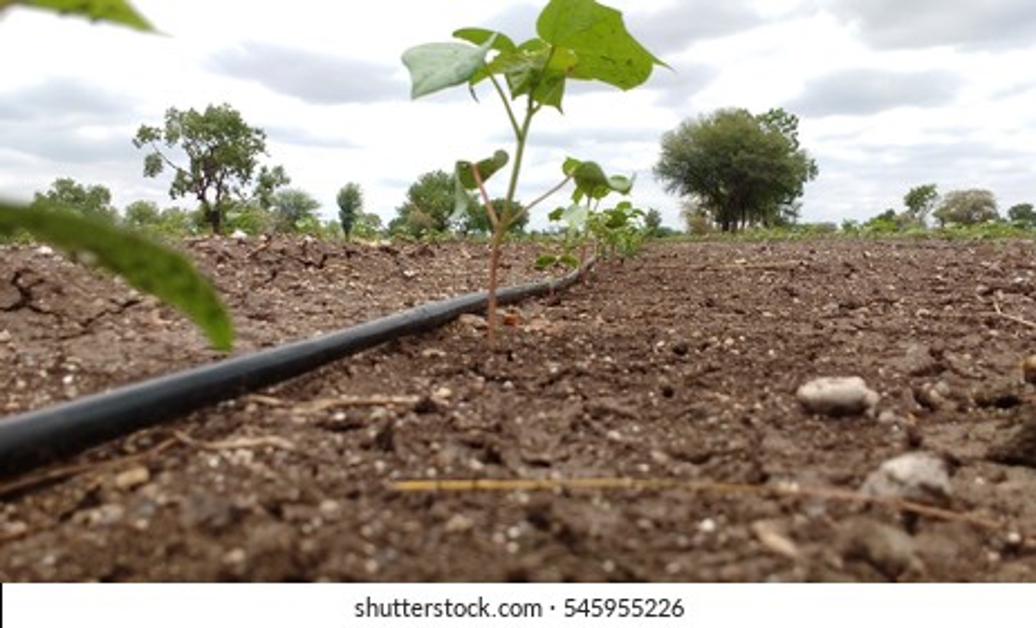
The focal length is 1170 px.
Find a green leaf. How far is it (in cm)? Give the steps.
Position in the image: (442, 66)
Endpoints: (411, 75), (492, 48)
Size in the image = sqrt((492 - 411)^2 + (75 - 48)^2) = 85 px
Actual size: about 4.0 cm
Depth = focal length * actual size / size in the image = 1170 * 4.0 / 85 = 55.1 cm
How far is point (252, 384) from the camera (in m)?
0.54
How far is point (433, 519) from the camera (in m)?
0.43
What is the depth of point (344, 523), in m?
0.42
